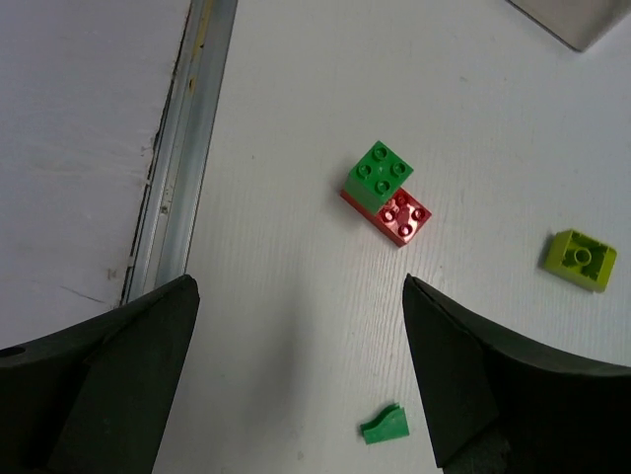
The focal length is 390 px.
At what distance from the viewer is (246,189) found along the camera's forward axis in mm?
309

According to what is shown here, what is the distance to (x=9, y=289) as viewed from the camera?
288 millimetres

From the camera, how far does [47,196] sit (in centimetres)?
30.0

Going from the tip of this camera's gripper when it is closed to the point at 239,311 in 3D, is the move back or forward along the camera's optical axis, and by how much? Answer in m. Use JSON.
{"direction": "forward", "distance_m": 0.145}

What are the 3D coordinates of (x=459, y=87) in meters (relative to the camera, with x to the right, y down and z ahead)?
(0.124, -0.133, 0.329)

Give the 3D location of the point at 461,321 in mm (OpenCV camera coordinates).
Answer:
(38, 20, 99)

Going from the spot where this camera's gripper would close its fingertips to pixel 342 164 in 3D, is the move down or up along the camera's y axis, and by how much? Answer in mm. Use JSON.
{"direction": "up", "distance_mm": 80}

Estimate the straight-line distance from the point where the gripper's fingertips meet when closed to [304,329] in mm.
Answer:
153

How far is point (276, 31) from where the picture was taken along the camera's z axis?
0.33 metres

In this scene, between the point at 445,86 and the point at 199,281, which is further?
the point at 445,86

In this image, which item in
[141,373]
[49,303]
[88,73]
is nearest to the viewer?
[141,373]

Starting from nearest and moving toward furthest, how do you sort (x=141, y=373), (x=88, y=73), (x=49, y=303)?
(x=141, y=373)
(x=49, y=303)
(x=88, y=73)

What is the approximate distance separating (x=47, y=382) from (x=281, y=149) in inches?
10.58

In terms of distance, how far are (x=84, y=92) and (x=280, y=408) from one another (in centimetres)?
29.7

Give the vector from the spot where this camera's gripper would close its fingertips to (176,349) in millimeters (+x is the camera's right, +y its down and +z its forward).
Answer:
(-40, 19, -21)

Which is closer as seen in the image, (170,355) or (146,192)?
(170,355)

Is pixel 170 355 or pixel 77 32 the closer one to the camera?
pixel 170 355

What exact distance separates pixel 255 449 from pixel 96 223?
0.21 m

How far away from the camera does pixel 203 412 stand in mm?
283

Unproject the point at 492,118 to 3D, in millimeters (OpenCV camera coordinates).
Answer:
(150, -105, 325)

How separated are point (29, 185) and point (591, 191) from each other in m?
0.46

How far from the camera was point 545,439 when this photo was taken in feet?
0.20

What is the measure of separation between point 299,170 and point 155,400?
23.0cm

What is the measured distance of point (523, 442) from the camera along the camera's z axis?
66 millimetres

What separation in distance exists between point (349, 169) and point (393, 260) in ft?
0.27

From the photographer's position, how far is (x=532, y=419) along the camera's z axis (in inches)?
2.41

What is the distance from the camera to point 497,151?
1.054 feet
